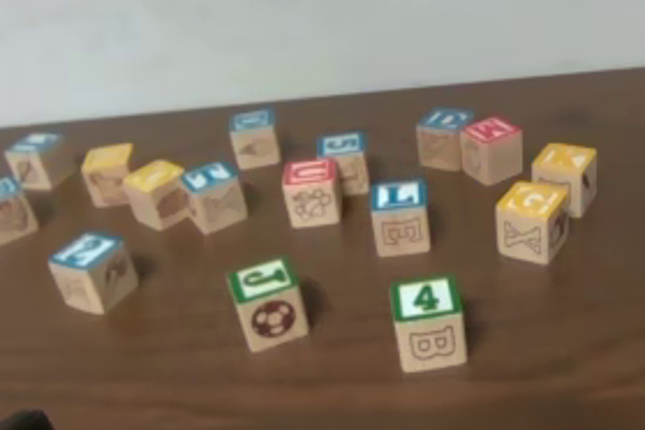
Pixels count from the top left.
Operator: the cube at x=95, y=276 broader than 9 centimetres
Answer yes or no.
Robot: No
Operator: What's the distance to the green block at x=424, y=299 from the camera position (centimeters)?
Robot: 33.3 centimetres
